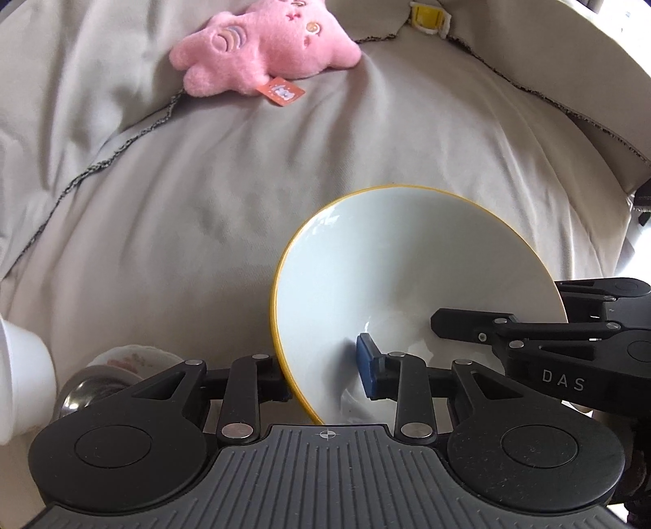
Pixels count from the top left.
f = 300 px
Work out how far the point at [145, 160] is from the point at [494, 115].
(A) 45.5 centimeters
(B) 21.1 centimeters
A
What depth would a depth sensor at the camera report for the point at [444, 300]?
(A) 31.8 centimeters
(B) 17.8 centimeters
B
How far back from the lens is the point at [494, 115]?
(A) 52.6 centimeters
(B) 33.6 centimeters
B
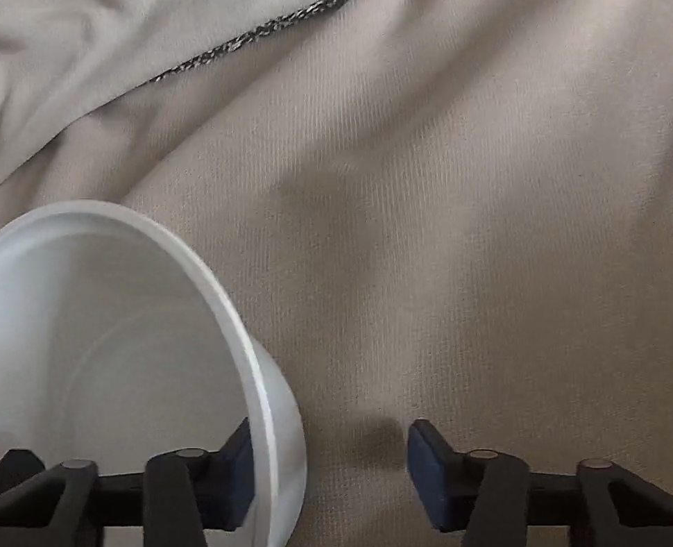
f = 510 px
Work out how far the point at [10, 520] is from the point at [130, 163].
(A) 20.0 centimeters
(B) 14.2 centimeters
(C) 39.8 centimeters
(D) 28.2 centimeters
A
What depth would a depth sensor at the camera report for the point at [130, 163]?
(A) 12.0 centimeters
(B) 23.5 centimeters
B
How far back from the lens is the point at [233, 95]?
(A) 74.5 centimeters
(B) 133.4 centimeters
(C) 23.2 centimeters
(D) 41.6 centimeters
C
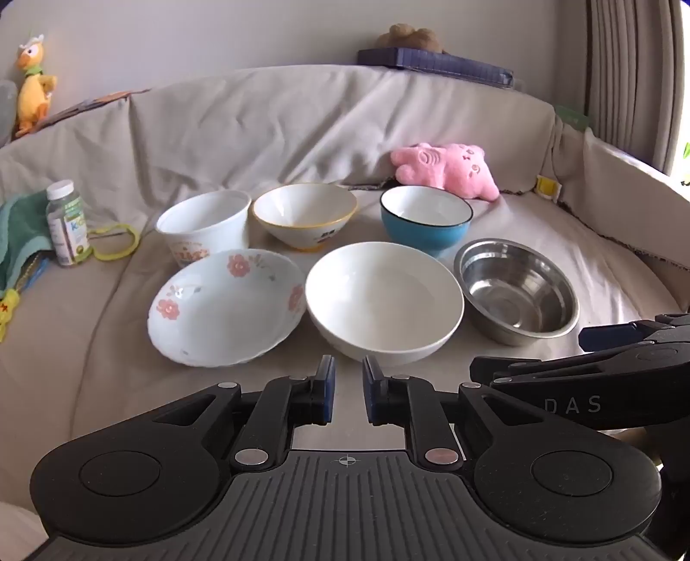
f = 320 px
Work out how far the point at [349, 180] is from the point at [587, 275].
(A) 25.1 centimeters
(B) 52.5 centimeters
B
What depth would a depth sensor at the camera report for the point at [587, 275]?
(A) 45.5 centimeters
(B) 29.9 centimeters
A
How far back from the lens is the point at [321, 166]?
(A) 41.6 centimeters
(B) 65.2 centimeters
B
